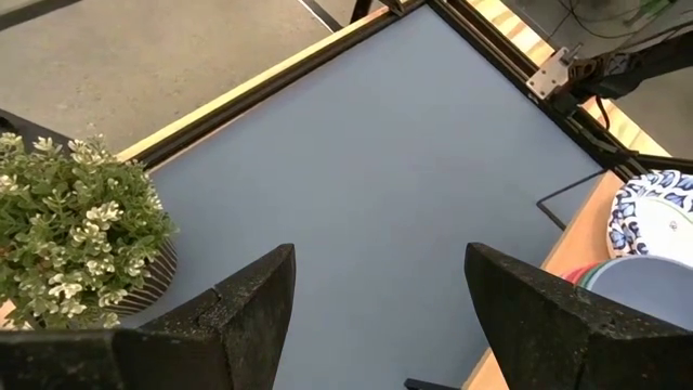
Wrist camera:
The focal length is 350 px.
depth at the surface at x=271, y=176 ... 56 centimetres
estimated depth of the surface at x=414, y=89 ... 71 centimetres
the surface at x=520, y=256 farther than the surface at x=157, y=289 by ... 19 centimetres
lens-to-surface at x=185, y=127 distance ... 55 centimetres
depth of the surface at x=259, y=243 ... 52 centimetres
